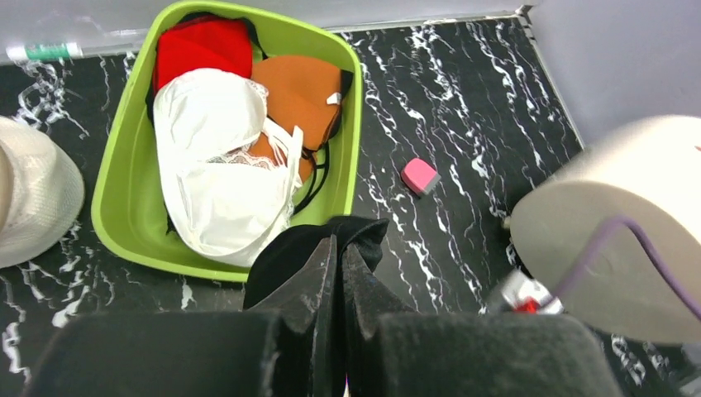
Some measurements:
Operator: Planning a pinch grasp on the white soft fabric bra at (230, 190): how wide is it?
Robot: 158 millimetres
